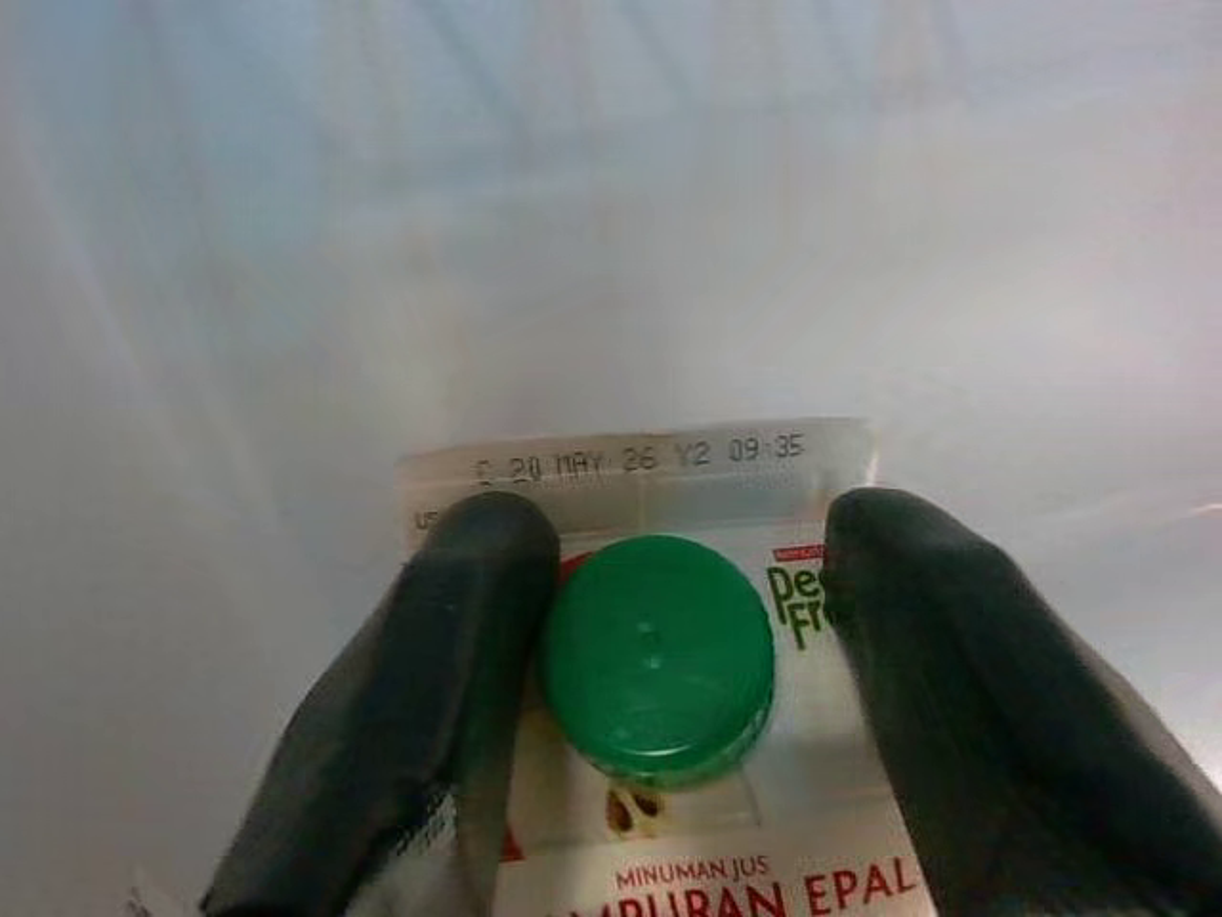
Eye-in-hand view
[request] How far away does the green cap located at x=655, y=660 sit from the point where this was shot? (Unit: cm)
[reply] 8.4 centimetres
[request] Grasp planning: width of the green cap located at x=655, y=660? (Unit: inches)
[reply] 1.0 inches
